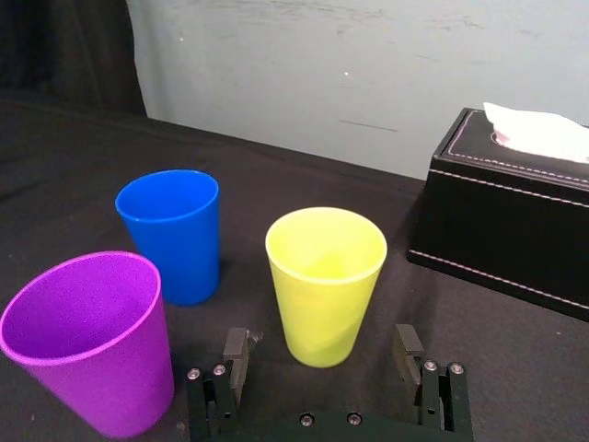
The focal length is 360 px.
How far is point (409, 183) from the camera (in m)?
0.409
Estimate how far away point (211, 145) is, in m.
0.492
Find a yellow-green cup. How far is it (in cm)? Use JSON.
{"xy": [326, 250], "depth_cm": 22.3}
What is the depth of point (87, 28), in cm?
73.9
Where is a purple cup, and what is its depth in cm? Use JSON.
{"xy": [83, 327], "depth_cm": 19.0}
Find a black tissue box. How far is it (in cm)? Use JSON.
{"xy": [502, 226], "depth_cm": 24.7}
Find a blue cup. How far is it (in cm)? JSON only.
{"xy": [168, 207], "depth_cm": 26.4}
